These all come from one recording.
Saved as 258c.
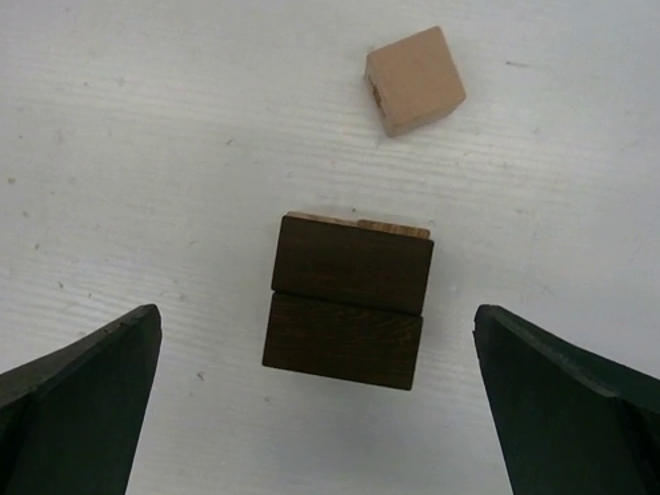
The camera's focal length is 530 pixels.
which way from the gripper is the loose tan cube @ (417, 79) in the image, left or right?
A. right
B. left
A. right
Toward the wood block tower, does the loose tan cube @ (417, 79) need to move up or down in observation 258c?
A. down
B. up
A. down
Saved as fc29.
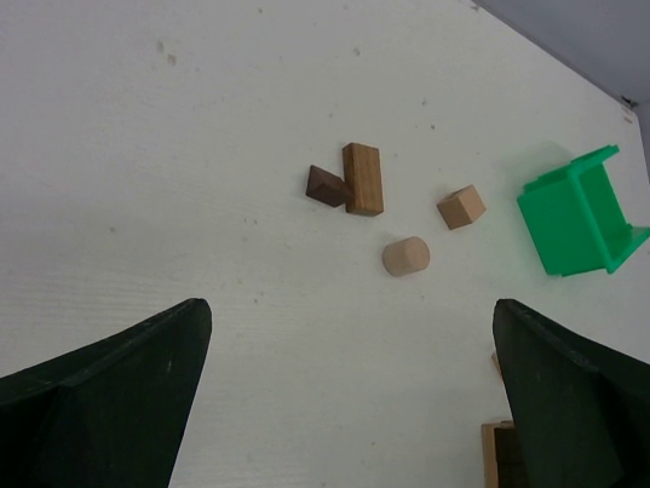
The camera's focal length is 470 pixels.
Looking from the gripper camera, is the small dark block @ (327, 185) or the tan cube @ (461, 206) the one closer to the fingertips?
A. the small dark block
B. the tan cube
A. the small dark block
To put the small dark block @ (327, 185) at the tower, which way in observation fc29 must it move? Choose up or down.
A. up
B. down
B. down
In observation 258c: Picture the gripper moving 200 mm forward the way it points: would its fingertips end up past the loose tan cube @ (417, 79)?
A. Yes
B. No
A. Yes
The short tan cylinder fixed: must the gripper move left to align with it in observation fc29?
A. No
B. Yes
A. No
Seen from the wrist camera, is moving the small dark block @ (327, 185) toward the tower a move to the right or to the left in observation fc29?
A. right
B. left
A. right
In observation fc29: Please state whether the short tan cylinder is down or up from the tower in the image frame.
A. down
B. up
B. up
